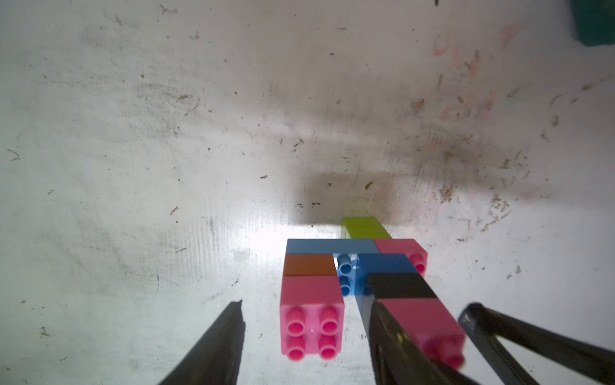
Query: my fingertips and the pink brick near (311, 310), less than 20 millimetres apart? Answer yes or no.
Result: yes
